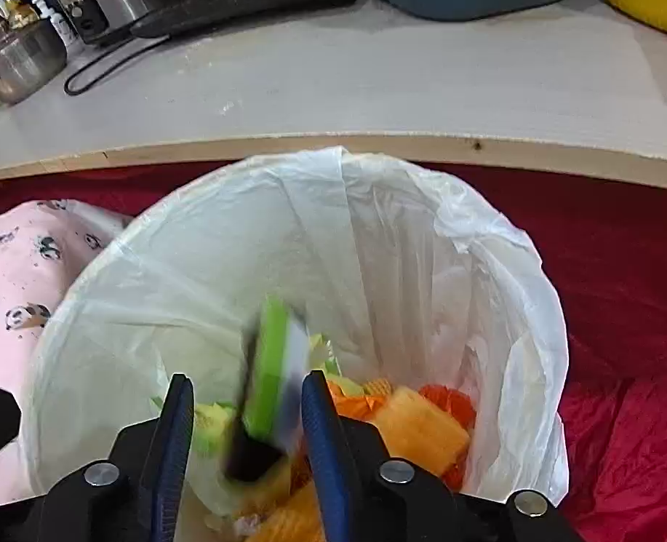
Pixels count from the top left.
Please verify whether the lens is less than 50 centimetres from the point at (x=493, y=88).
Yes
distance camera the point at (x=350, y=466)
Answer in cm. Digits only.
8.3
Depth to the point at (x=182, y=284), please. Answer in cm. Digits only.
28.4
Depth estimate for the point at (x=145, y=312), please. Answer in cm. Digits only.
27.2
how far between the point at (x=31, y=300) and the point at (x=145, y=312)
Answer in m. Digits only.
0.091
